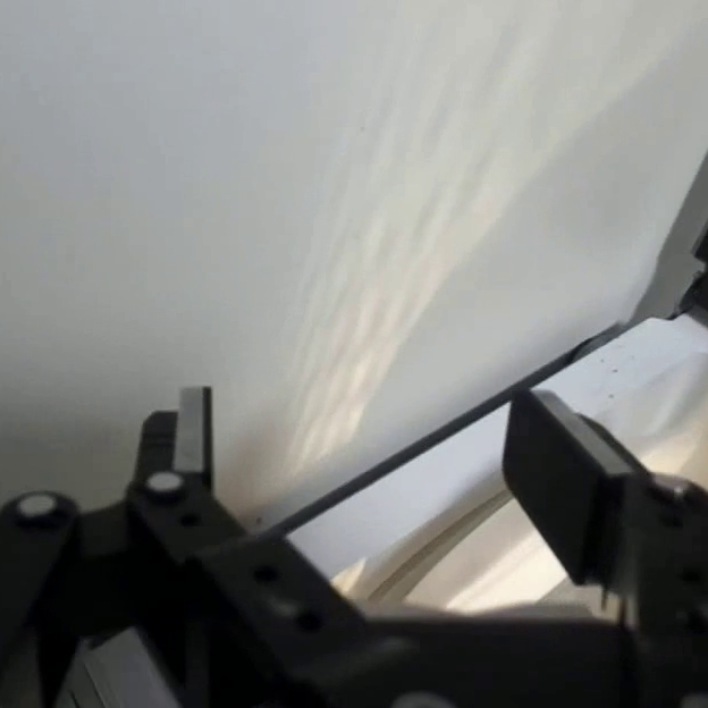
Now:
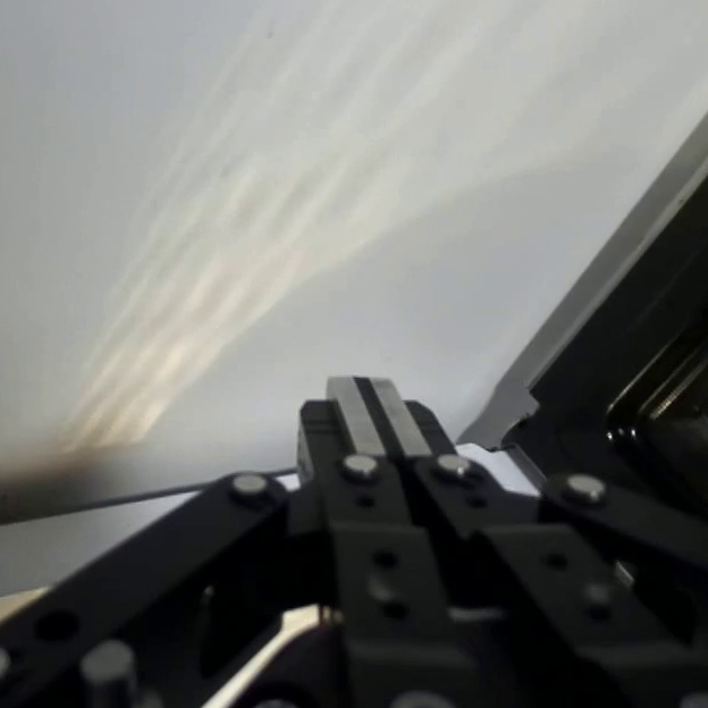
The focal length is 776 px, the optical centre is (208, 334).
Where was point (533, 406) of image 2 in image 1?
[702, 267]
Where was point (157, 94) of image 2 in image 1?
[289, 211]
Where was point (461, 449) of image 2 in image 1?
[641, 327]
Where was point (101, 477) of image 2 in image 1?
[329, 474]
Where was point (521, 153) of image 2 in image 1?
[619, 78]
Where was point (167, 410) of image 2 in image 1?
[366, 408]
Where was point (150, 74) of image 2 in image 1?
[280, 202]
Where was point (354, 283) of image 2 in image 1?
[495, 248]
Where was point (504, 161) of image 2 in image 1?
[605, 93]
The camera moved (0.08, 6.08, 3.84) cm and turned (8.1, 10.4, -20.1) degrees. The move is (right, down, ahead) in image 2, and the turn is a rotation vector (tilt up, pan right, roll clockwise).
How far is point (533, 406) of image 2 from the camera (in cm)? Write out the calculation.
In image 1: (702, 267)
Lens distortion: small
With the camera's turn undone = (702, 267) rotated by (-8.1, -10.4, 20.1) degrees = (505, 513)
Parallax in y = 513 - 406 = 107 px
Pixels from centre = 513 - 334 = 179 px
Depth = (focal length * move down - pixels from centre * move ahead) / parallax = (776 * 6.08 - 179 * 3.84) / 107 = (4718.08 - 687.36) / 107 = 4030.72 / 107 = 37.7 cm
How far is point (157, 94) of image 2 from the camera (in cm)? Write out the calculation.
In image 1: (289, 211)
Lens distortion: small
With the camera's turn undone = (289, 211) rotated by (-8.1, -10.4, 20.1) degrees = (168, 331)
Parallax in y = 331 - 94 = 237 px
Pixels from centre = 331 - 334 = -3 px
Depth = (focal length * move down - pixels from centre * move ahead) / parallax = (776 * 6.08 - (-3) * 3.84) / 237 = (4718.08 - (-11.52)) / 237 = 4729.6 / 237 = 20.0 cm
